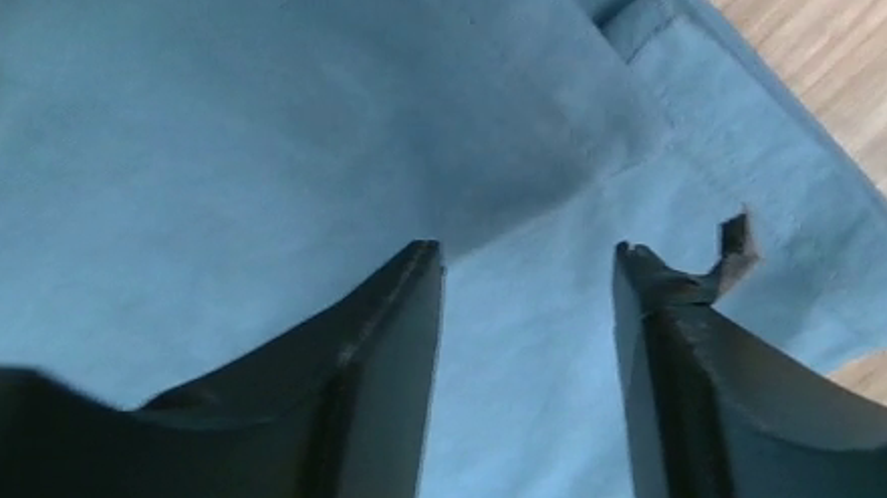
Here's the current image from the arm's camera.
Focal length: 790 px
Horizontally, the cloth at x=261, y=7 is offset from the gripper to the left.
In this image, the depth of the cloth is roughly 14.4 cm.
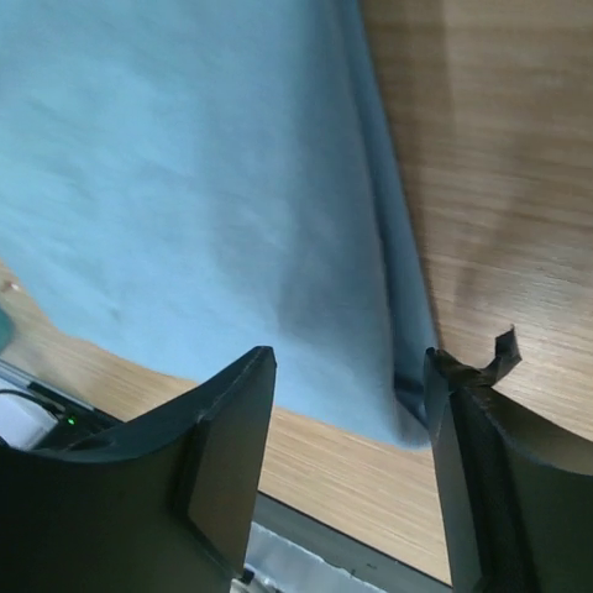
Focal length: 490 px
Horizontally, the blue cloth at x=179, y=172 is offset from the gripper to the left.
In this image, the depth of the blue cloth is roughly 14.5 cm.
